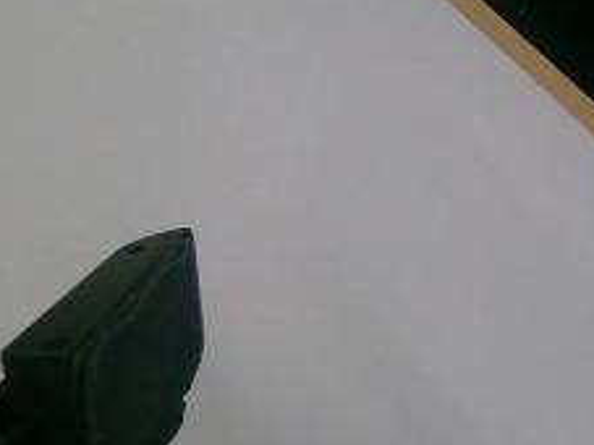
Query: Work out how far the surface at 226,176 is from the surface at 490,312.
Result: 13.4 cm.
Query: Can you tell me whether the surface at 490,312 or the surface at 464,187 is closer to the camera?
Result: The surface at 490,312.
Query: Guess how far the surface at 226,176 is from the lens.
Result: 25.5 cm.
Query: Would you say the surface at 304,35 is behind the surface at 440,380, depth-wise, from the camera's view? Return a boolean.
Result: True
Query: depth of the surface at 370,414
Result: 20.3 cm.
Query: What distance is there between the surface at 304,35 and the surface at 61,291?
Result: 21.8 cm.
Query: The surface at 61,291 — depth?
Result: 20.0 cm.
